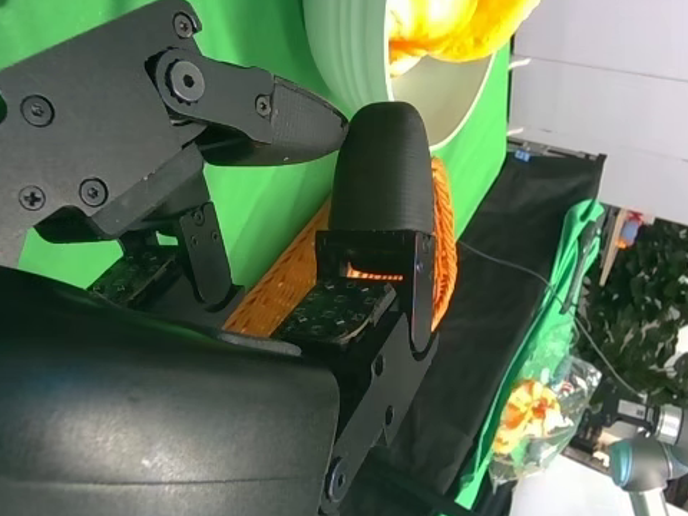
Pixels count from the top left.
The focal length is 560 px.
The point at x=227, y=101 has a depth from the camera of five inches.
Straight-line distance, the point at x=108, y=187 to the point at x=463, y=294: forty inches.
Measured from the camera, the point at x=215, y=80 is five inches away.
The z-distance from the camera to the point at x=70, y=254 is eleven inches.
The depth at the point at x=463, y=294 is forty-three inches.
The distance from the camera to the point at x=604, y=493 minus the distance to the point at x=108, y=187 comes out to sixty-eight inches.
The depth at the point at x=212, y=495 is three inches.
